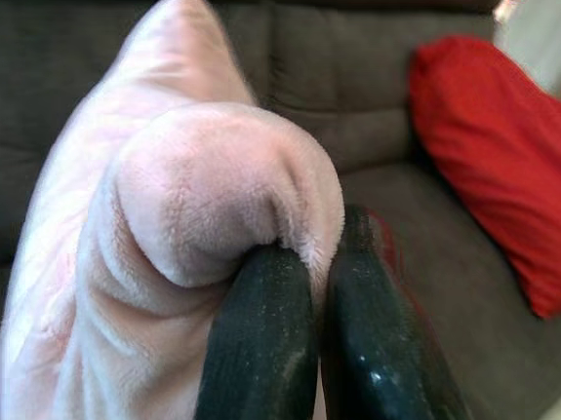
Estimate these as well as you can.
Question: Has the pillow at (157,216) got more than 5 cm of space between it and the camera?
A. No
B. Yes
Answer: B

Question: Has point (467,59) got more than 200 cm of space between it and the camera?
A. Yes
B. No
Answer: B

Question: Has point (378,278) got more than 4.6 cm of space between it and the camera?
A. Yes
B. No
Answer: A

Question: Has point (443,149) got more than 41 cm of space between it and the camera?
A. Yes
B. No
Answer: A

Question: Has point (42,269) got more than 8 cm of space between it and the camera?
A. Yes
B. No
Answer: A

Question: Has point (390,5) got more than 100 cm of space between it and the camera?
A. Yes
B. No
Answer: B

